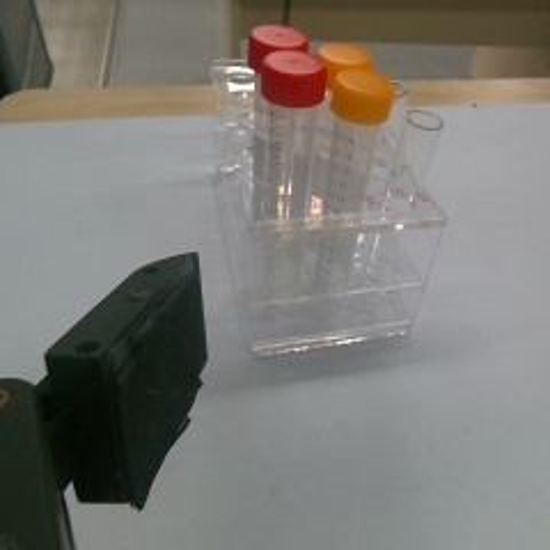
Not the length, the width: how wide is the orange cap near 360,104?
0.8 inches
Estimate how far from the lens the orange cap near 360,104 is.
6.4 inches
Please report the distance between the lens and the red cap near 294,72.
6.1 inches
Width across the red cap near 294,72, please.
0.8 inches
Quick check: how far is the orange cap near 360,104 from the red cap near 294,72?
0.9 inches
